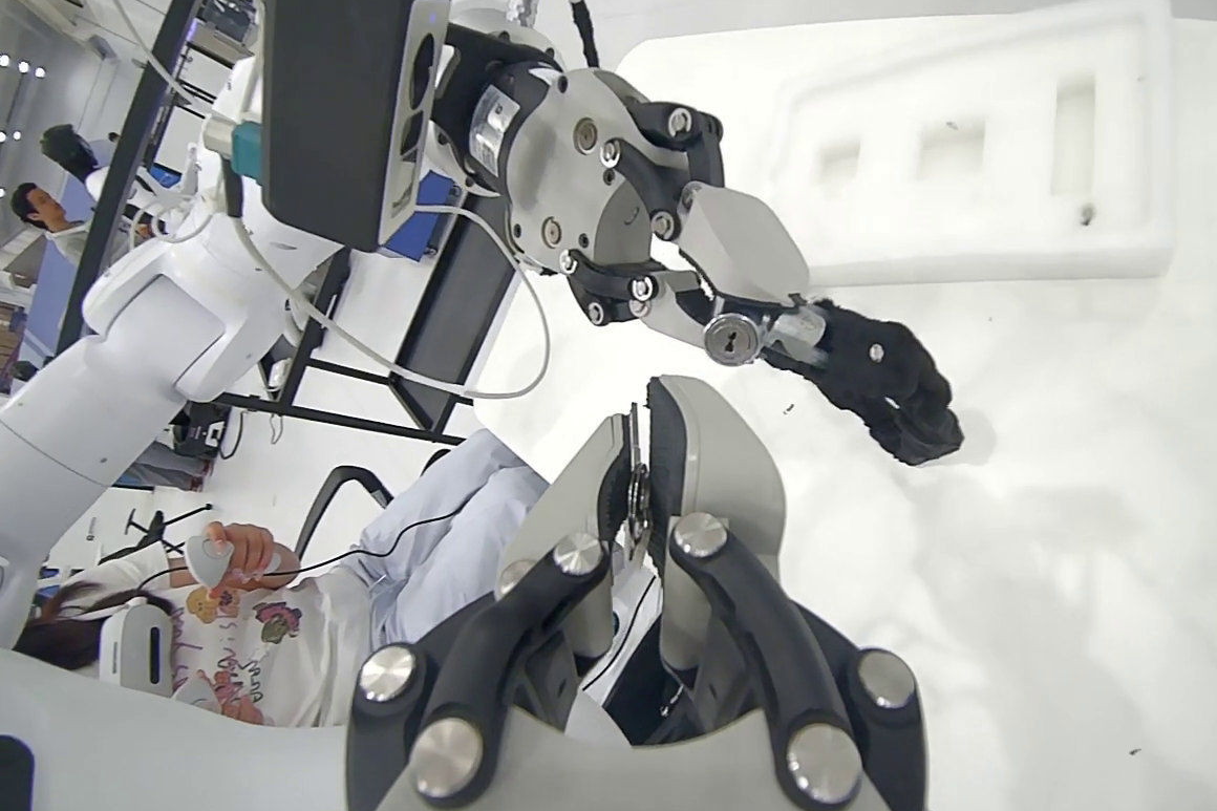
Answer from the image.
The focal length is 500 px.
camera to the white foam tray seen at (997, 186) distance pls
0.363 m
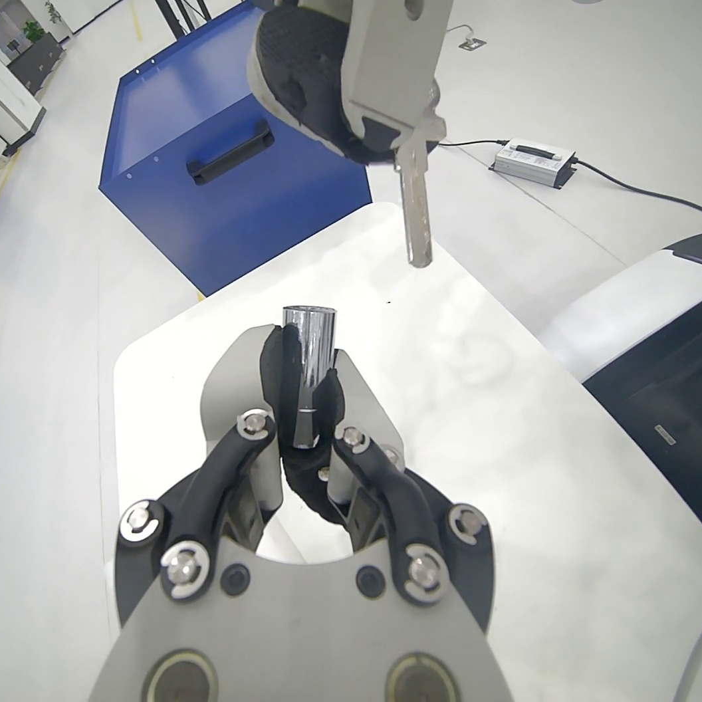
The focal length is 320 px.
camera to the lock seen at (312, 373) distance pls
0.109 m
